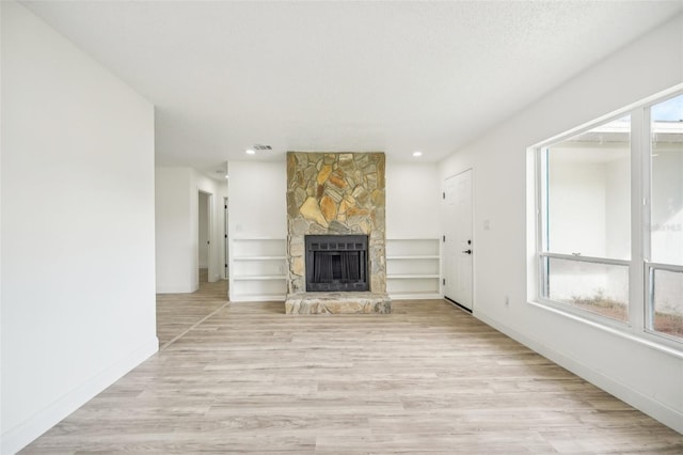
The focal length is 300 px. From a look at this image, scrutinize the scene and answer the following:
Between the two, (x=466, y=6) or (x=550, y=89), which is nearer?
(x=466, y=6)

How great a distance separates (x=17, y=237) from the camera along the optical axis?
5.35 ft

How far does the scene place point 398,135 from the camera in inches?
152

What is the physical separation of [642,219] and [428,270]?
3492 mm

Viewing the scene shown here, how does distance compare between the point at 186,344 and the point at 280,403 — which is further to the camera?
the point at 186,344

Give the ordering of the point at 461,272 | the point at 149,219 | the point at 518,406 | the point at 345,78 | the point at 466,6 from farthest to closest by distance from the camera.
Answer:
the point at 461,272, the point at 149,219, the point at 345,78, the point at 518,406, the point at 466,6

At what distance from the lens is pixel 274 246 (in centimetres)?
537

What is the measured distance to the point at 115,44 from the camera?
198 cm

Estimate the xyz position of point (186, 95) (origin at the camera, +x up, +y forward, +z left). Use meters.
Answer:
(1.18, 2.70, 1.38)

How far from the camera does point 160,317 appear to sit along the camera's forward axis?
4.16 metres

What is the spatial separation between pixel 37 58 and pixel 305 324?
3.34 meters

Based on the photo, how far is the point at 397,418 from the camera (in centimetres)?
192

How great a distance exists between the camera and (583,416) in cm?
193

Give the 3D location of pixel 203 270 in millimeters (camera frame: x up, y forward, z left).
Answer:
(-1132, 7938, 3621)

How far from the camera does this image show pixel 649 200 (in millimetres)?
2006

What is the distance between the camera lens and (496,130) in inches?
142

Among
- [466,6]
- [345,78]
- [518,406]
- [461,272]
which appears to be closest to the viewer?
[466,6]

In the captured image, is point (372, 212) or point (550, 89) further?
point (372, 212)

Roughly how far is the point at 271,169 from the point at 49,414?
13.6 feet

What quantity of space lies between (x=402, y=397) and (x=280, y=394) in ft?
2.89

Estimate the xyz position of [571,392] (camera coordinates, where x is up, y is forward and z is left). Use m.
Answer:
(-1.20, 2.21, -1.67)

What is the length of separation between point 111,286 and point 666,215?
155 inches

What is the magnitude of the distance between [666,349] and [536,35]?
6.79 ft
